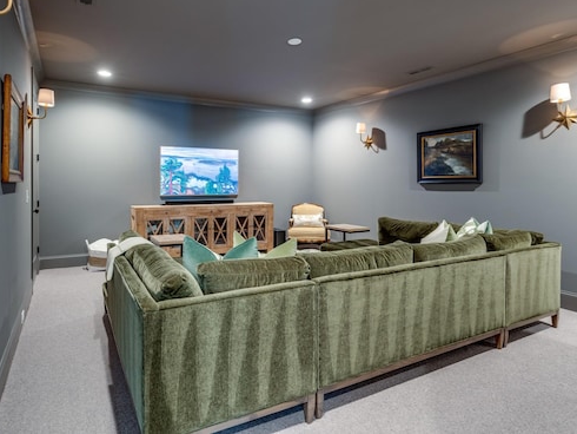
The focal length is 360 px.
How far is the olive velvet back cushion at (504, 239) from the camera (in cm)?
281.2
